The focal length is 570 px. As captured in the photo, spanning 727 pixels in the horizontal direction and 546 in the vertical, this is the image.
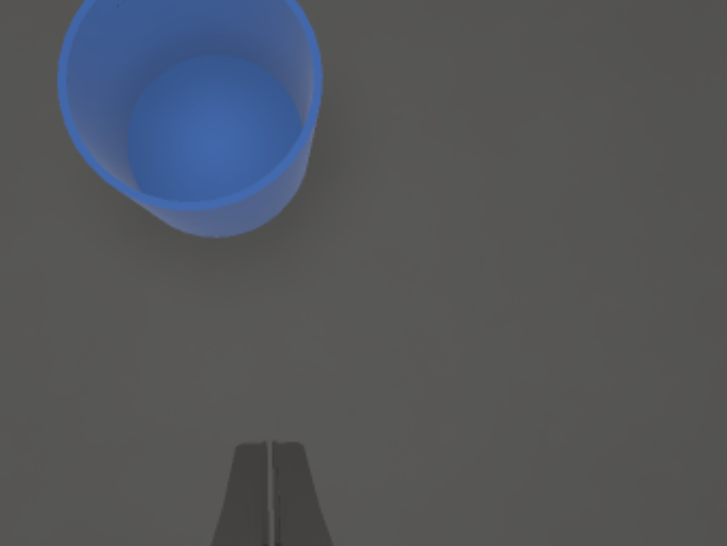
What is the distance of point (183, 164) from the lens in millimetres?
262

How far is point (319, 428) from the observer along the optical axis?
0.887ft

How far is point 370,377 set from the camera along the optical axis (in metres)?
0.276

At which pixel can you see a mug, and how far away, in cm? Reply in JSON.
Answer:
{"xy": [192, 86], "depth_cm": 26.5}

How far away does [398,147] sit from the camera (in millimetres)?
283
